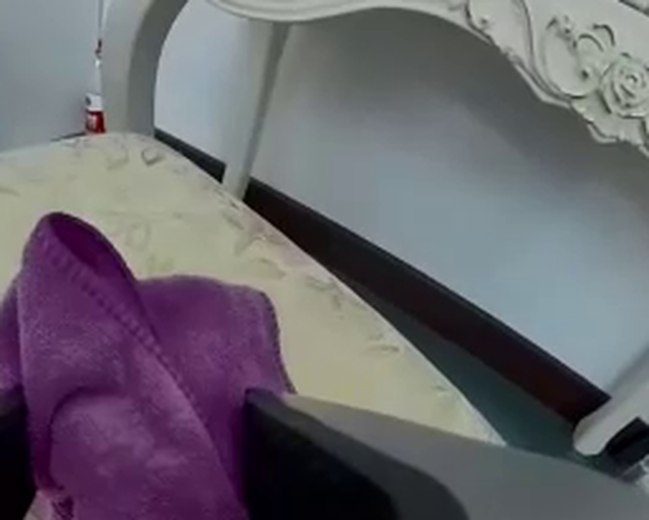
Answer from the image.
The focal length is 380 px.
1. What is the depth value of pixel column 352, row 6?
Close to 27.5 cm.
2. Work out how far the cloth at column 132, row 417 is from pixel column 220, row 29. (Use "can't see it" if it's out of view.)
I'd say 87.4 cm.
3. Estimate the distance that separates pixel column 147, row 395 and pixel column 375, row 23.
It comes to 73.7 cm.
